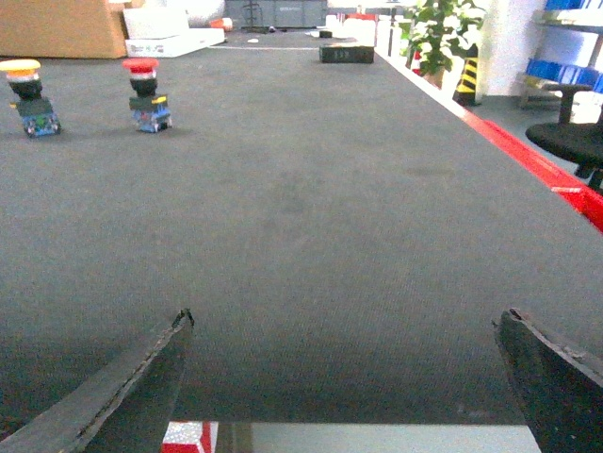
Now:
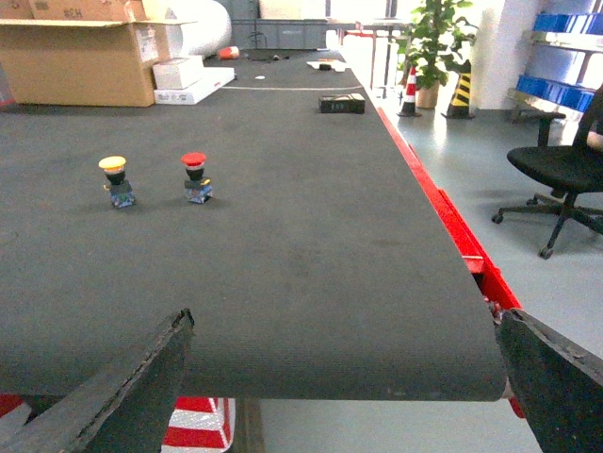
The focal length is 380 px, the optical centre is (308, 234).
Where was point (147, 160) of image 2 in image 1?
[97, 97]
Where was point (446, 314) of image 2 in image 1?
[554, 266]
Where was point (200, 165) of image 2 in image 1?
[150, 73]
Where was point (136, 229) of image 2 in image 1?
[47, 158]
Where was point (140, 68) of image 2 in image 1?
[107, 11]
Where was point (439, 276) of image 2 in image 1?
[521, 212]
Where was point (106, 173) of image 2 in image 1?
[10, 80]
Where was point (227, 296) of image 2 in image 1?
[162, 239]
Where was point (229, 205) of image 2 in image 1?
[193, 134]
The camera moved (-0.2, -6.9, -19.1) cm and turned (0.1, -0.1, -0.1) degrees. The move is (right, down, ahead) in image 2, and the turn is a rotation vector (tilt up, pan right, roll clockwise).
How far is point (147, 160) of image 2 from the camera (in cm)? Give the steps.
Same point in image 1: (97, 97)
Lens distortion: small
Without the rotation = (97, 97) rotated by (-0.1, 0.1, 0.1) degrees = (98, 98)
Shift in y = 98 - 160 = -62 px
Pixels from centre = 98 - 234 = -136 px
Depth = (focal length × move down - pixels from centre × move ahead) / shift = (380 × (-6.9) - (-136) × (-19.1)) / (-62) = (-2622 - 2597.6) / (-62) = -5219.6 / (-62) = 84.2 cm
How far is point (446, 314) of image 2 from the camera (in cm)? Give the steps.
Same point in image 1: (554, 266)
Lens distortion: small
Without the rotation = (554, 266) rotated by (-0.1, 0.1, 0.1) degrees = (555, 267)
Shift in x = 555 - 446 = 109 px
Pixels from centre = 555 - 308 = 247 px
Depth = (focal length × move right - pixels from centre × move ahead) / shift = (380 × (-0.2) - 247 × (-19.1)) / 109 = (-76 - (-4717.7)) / 109 = 4641.7 / 109 = 42.6 cm
